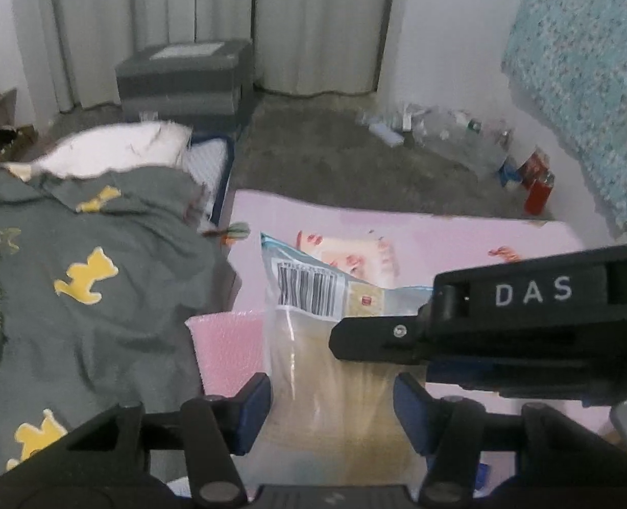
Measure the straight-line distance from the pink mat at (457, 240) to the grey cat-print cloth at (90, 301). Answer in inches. Around 18 inches.
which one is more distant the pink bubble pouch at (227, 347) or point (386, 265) Point (386, 265).
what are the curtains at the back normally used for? they're normally used to cover a window or opening for privacy and to block light.
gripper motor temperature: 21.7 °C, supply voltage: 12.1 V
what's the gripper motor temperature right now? the gripper motor temperature is 21.7 °C.
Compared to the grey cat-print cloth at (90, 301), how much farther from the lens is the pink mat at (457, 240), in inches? Around 8 inches.
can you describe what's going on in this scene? a black gripper is positioned around a clear plastic bag over a pink sheet on the floor. a dark grey cloth with yellow animal shapes lies to the left. further back there's a grey box in front of pale curtains, with some plastic and clutter by the wall.
